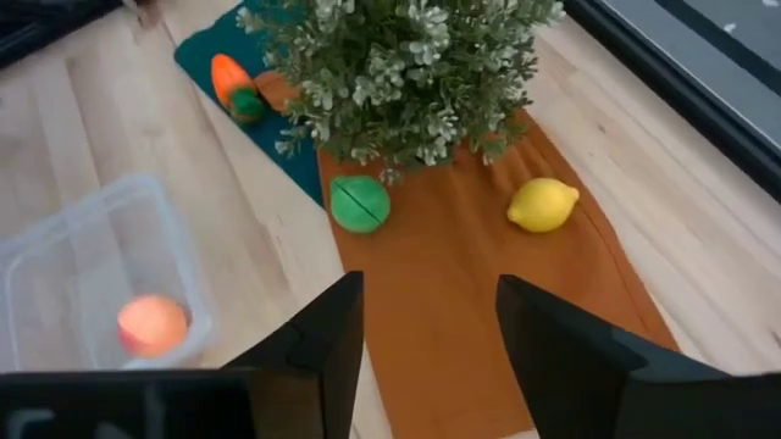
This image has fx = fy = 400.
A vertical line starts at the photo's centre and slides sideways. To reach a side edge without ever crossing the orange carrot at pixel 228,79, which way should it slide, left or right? Right
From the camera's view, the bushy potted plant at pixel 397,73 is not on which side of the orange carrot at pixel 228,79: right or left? Left
